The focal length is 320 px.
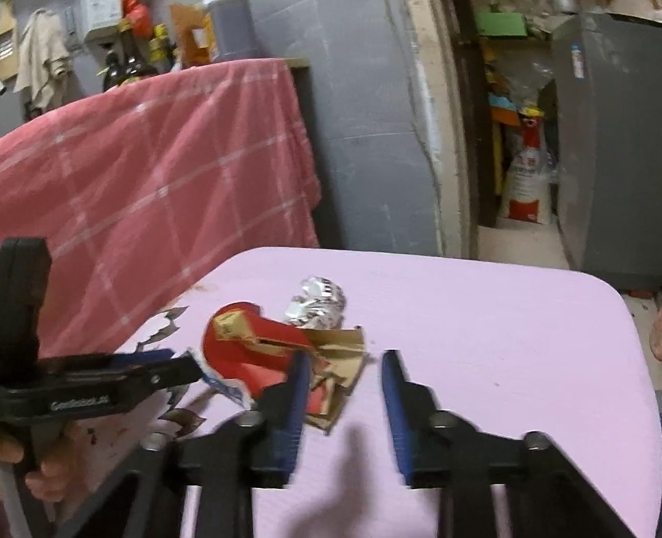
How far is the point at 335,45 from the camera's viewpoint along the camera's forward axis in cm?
46.4

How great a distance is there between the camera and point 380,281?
28.0cm

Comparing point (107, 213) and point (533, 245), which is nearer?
point (107, 213)

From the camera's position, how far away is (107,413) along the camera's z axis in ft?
0.389

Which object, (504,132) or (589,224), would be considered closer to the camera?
(589,224)

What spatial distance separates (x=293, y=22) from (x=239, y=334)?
590 mm

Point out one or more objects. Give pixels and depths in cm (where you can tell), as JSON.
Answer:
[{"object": "red carton", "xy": [251, 351], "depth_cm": 16.0}, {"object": "grey fridge", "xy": [642, 151]}, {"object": "foil ball", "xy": [318, 300], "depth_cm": 23.4}]

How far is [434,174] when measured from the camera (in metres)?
0.522

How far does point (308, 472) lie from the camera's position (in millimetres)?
142

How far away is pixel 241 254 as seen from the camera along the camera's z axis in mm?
407

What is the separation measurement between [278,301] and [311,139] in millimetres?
423

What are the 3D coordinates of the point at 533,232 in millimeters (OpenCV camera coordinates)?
(867, -165, 1150)

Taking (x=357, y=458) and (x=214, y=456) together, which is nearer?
(x=214, y=456)

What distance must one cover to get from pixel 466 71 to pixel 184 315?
125.3cm

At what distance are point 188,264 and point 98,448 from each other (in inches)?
9.77

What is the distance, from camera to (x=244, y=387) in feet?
0.535

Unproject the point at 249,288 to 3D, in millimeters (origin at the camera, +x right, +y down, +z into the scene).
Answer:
(-85, 20, 323)

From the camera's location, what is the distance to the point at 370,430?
0.157 metres
